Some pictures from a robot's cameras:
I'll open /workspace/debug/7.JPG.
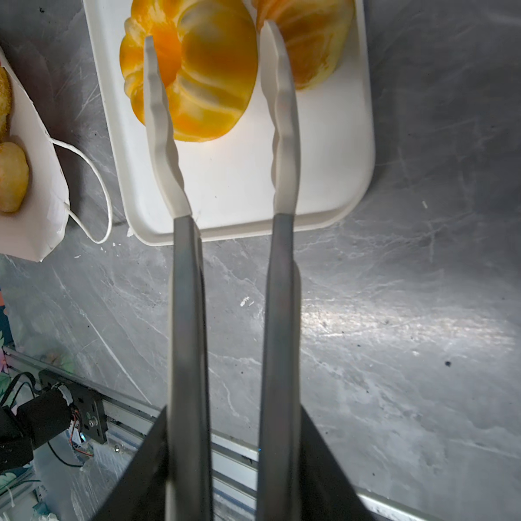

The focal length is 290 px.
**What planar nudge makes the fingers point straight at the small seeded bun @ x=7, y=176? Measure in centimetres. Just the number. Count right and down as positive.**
(-28, 0)

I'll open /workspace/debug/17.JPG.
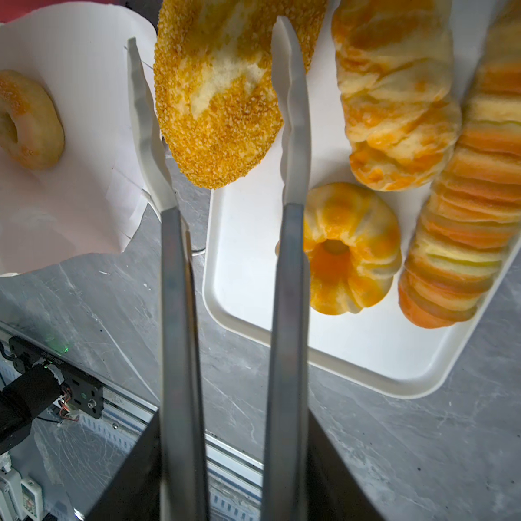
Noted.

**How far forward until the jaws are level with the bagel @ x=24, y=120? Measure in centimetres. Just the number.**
25

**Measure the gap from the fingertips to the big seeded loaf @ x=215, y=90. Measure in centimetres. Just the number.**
16

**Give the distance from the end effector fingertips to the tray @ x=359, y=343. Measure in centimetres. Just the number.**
21

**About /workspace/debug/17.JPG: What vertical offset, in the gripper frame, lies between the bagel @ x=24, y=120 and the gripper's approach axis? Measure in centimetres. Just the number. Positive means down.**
-7

